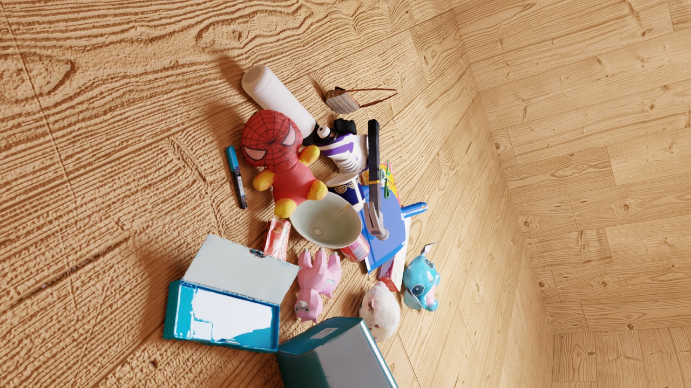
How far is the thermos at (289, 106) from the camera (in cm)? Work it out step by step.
Edges: (246, 71), (317, 144)
True size parallel to the image plane: about 22.3 cm
Apparent size = sqrt((317 - 246)^2 + (144 - 71)^2) = 102 px
Focal length: about 500 px
Distance from the camera = focal length * true size / apparent size = 500 * 22.3 / 102 = 109.3 cm
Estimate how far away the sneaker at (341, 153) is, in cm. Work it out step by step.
Edges: (318, 148), (368, 148)
True size parallel to the image plane: about 12.6 cm
Apparent size = 368 - 318 = 50 px
Distance from the camera = focal length * true size / apparent size = 500 * 12.6 / 50 = 126.0 cm
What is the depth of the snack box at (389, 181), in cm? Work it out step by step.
Edges: (389, 161), (398, 201)
True size parallel to the image plane: about 12.2 cm
Apparent size = sqrt((398 - 389)^2 + (201 - 161)^2) = 41 px
Distance from the camera = focal length * true size / apparent size = 500 * 12.2 / 41 = 148.8 cm
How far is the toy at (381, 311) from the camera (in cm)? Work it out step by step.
Edges: (366, 291), (394, 333)
True size parallel to the image plane: about 12.8 cm
Apparent size = sqrt((394 - 366)^2 + (333 - 291)^2) = 50 px
Distance from the camera = focal length * true size / apparent size = 500 * 12.8 / 50 = 128.0 cm
